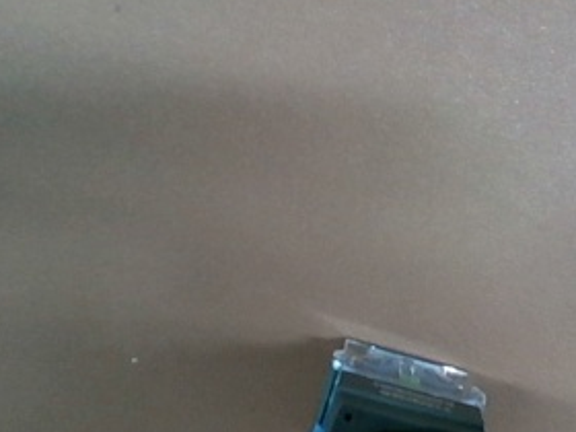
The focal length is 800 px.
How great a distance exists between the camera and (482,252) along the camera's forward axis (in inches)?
7.86

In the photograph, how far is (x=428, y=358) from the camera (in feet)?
0.675

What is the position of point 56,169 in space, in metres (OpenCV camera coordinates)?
(-0.056, -0.012, 0.207)

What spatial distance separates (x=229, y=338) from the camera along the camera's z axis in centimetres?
21.0

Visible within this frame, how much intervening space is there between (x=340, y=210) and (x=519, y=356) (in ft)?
0.199

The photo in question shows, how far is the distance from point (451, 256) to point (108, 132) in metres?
0.090

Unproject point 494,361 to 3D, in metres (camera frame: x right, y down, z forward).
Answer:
(0.054, 0.038, 0.204)

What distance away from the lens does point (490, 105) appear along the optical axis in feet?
0.633

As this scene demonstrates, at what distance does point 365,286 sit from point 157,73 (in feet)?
0.241

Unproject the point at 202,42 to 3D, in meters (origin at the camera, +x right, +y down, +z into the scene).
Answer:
(-0.020, -0.042, 0.198)

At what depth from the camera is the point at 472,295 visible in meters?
0.202

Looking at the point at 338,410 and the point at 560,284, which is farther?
the point at 560,284

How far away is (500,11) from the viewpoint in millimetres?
189

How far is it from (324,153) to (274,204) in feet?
0.059

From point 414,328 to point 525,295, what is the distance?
3.0 cm

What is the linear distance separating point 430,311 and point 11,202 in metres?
0.108

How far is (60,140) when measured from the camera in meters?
0.206

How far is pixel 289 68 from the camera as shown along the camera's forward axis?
19.7 cm

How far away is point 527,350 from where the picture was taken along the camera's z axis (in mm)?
203

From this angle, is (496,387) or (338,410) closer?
(338,410)

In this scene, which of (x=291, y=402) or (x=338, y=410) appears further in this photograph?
(x=291, y=402)
